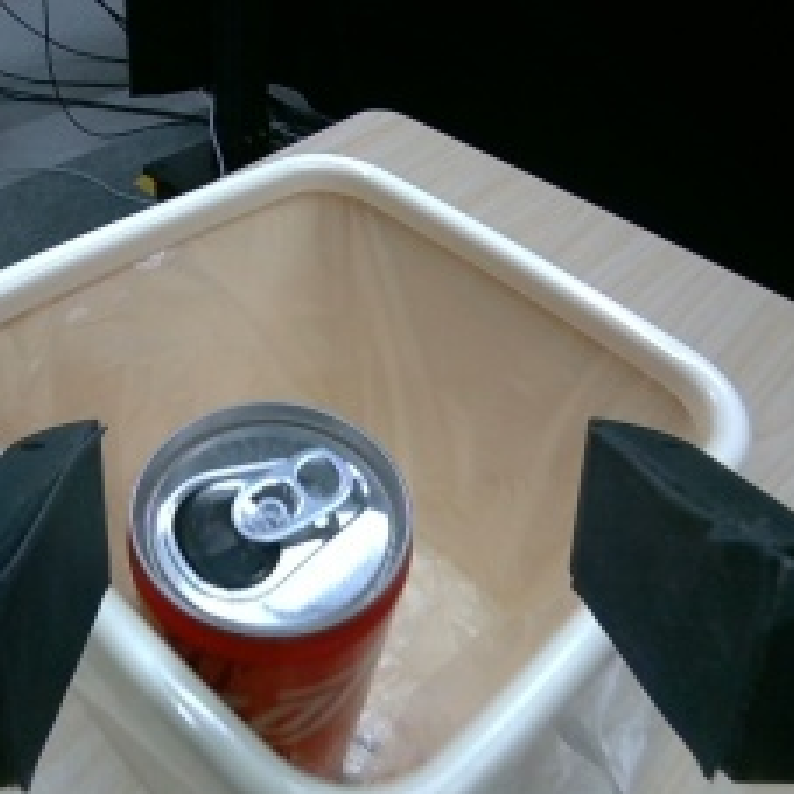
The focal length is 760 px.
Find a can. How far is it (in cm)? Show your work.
Pixel: (267, 515)
Edges: (131, 530), (390, 616)
Size in pixels = √((390 - 131)² + (616 - 530)²) = 273 px
Physical size ≈ 5.1 cm
Depth = focal length × physical size / size in pixels = 760 × 5.1 / 273 = 14.2 cm
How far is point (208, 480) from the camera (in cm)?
15.2
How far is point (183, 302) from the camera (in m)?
0.236
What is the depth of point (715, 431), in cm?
17.7
